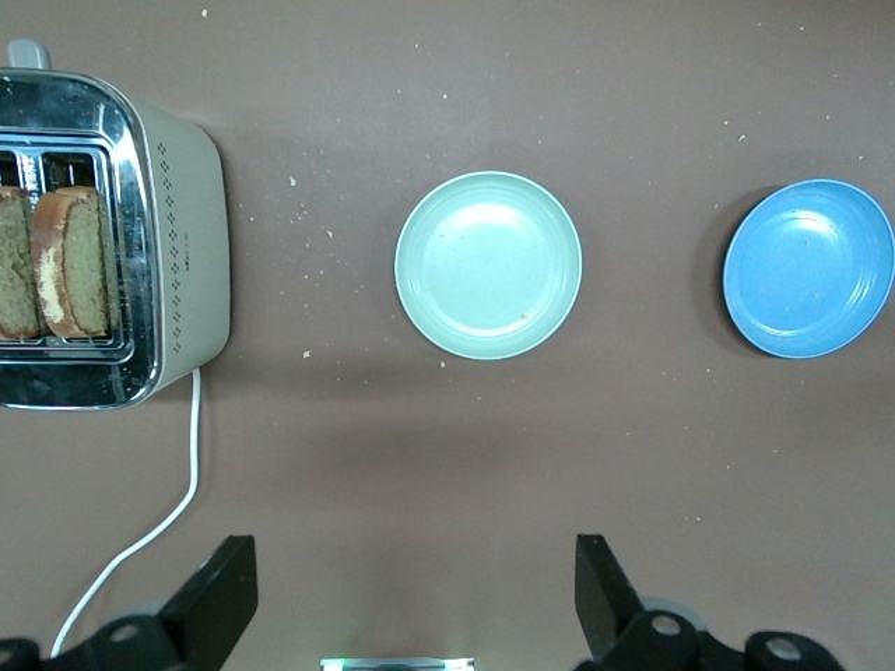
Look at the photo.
Q: What sign is the toaster's horizontal offset from centre if leftward counts as positive, positive or negative?
A: Positive
Q: Which vertical rule-of-thirds line is the toaster nearer to: left or right?
A: Left
